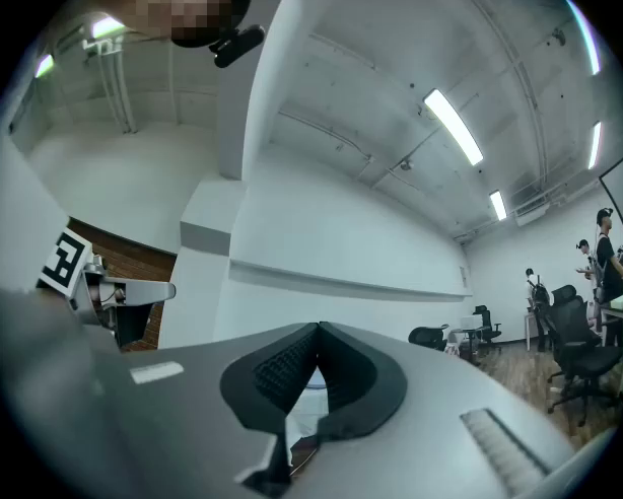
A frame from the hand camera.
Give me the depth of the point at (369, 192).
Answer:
Maybe 7.4 ft.
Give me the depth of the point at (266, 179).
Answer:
Maybe 5.1 ft.
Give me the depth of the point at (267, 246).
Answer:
Maybe 4.3 ft.
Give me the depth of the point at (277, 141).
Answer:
Maybe 5.8 ft.
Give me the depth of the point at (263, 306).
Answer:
Maybe 4.2 ft.
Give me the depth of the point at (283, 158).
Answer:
Maybe 5.8 ft.
